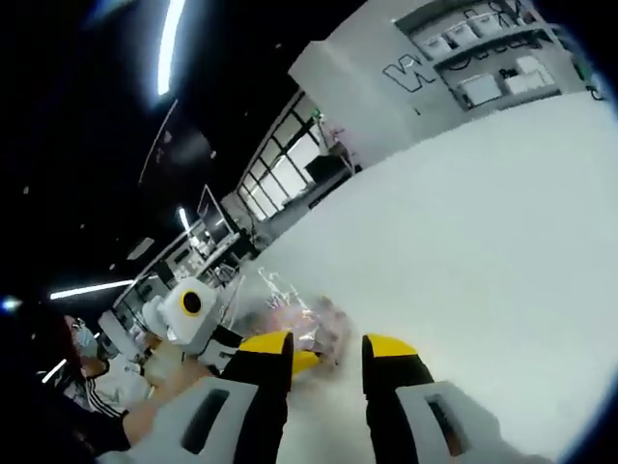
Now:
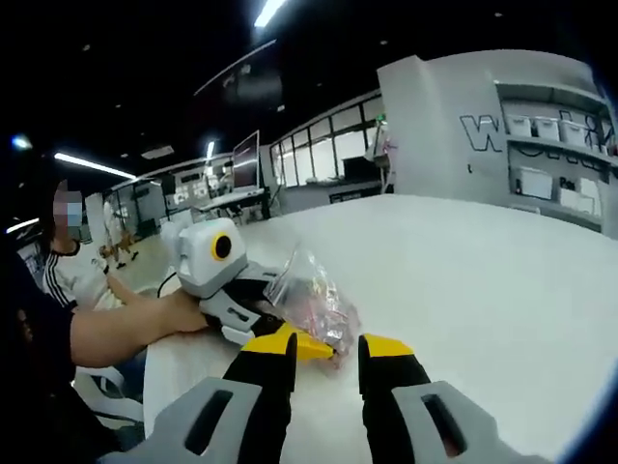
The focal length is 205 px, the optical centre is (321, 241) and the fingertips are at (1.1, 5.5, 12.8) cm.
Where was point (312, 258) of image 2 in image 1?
[274, 276]
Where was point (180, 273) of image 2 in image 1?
[170, 341]
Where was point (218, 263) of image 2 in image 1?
[195, 318]
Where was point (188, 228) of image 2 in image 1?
[162, 300]
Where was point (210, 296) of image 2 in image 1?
[203, 349]
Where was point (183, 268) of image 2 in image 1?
[170, 335]
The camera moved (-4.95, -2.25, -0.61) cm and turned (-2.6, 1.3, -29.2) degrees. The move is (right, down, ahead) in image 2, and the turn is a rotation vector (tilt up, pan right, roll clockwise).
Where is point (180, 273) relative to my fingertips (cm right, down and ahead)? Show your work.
Same point in image 1: (170, 341)
Lens distortion: too large to triangulate
Depth by eye: about 16.1 cm
Right of the camera: about -13.7 cm
Down from the camera: about 3.1 cm
From the fingertips = (right, down, depth) - fingertips = (-13.7, 3.1, 16.1) - (1.1, 5.5, 12.8) = (-14.8, -2.4, 3.3) cm
Would closing now pinch that exact spot? no
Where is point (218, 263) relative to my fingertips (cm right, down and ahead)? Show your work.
Same point in image 1: (195, 318)
Lens distortion: too large to triangulate
Depth by eye: about 17.7 cm
Right of the camera: about -9.9 cm
Down from the camera: about 2.1 cm
From the fingertips = (right, down, depth) - fingertips = (-9.9, 2.1, 17.7) - (1.1, 5.5, 12.8) = (-11.0, -3.4, 4.9) cm
Would closing now pinch that exact spot? no
